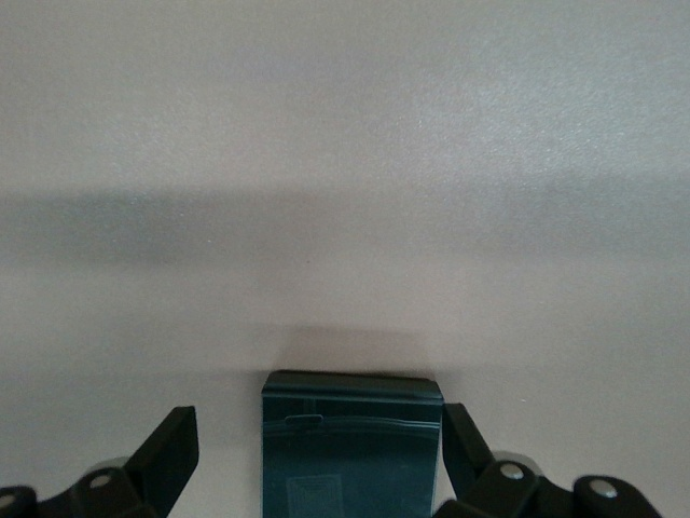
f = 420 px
| sensor-to-surface at (x=292, y=272) distance | 17 centimetres |
| Euclidean the surface at (x=61, y=231)–the surface at (x=292, y=272) | 9 centimetres |
| direct distance the surface at (x=332, y=68)–the surface at (x=608, y=305) | 14 centimetres |
| the surface at (x=77, y=107) camera distance | 16 centimetres |
| true distance the surface at (x=77, y=107) to the surface at (x=556, y=448) | 24 centimetres |
| camera depth of the surface at (x=302, y=346) | 17 centimetres |
